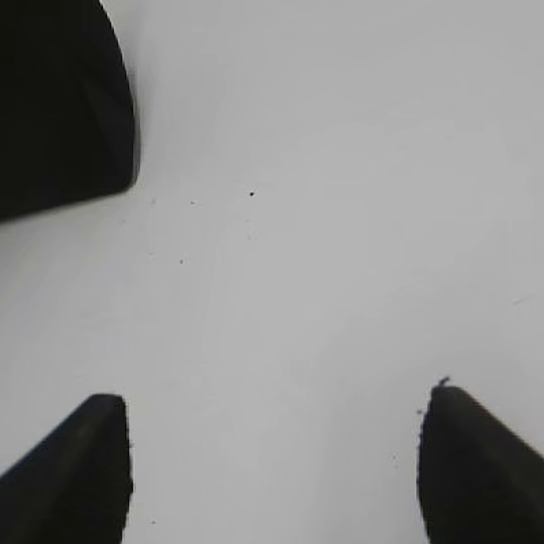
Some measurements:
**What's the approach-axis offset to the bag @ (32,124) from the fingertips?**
Around 36 cm forward.

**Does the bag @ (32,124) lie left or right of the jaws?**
Left, judging by the image.

